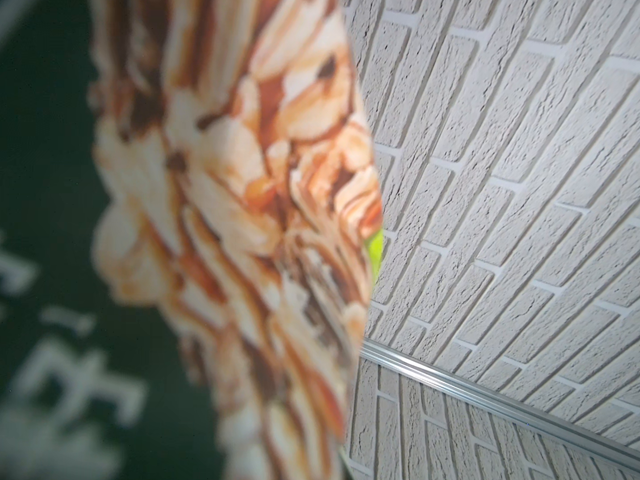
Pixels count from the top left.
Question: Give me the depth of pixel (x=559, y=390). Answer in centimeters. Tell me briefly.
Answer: Roughly 73.8cm from the viewpoint.

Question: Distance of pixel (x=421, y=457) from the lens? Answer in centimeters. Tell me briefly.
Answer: 61.5cm from the camera.

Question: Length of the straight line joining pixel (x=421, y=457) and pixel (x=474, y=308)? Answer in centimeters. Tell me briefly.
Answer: I'd say 27.9cm.

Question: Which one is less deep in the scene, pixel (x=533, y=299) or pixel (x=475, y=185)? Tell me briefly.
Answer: The closer one is pixel (x=475, y=185).

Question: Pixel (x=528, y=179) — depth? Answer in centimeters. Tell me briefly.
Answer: Somewhere near 53.6cm.

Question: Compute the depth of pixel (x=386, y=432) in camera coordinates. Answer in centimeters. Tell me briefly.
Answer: The camera is 62.7cm from pixel (x=386, y=432).

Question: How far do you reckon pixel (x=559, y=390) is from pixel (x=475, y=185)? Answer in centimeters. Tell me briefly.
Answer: Somewhere around 47.6cm.

